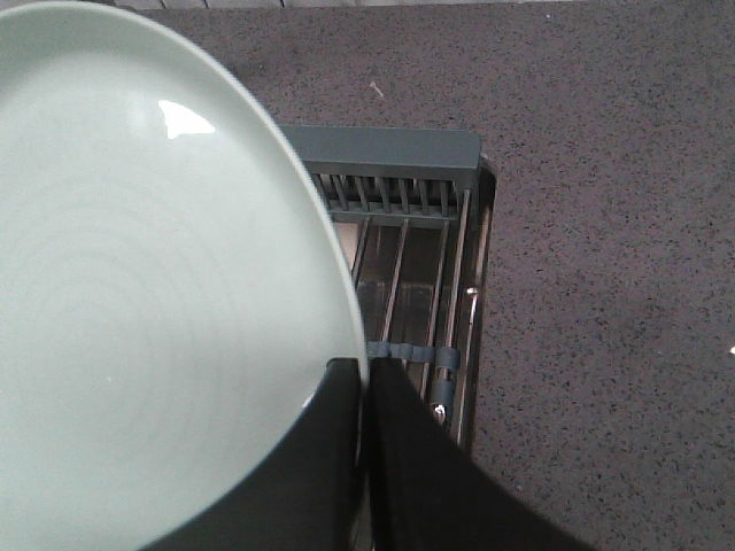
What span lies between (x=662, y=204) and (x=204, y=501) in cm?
34.2

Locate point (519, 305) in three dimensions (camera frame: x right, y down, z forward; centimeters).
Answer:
(9.5, 3.0, 35.6)

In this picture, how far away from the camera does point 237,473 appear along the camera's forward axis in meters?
0.145

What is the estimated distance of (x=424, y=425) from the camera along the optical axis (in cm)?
8.9

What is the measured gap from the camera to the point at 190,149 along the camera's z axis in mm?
143

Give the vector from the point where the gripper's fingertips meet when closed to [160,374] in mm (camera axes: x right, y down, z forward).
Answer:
(-53, 0, 26)

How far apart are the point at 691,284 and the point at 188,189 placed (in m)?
0.314

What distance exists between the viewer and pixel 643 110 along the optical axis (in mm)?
419

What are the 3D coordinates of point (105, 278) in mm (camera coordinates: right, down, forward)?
(-69, 6, 151)

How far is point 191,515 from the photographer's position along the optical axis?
0.146 m

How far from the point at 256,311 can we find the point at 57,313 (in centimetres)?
5.9

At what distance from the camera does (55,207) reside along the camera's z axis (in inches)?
6.12

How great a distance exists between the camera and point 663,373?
0.319 metres

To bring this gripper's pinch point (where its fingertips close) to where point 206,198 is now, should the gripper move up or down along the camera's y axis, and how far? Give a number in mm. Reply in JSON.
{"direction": "up", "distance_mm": 45}

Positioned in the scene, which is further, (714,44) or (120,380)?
(714,44)

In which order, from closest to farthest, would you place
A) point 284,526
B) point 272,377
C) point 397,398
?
point 284,526 → point 397,398 → point 272,377

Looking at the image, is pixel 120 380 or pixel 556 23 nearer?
pixel 120 380

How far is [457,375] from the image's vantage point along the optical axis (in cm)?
34.8

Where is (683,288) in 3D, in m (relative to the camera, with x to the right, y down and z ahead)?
(0.189, 0.019, 0.343)

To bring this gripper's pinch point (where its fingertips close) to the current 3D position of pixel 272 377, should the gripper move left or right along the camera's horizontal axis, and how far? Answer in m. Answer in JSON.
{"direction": "left", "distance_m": 0.023}

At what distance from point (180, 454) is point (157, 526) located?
0.068ft

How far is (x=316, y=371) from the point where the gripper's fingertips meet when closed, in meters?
0.020

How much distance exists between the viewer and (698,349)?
32.2cm

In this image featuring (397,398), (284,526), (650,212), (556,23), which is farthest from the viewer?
(556,23)

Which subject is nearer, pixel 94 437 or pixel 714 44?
pixel 94 437

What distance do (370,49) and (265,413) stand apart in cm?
43.1

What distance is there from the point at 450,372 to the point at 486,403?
0.031 metres
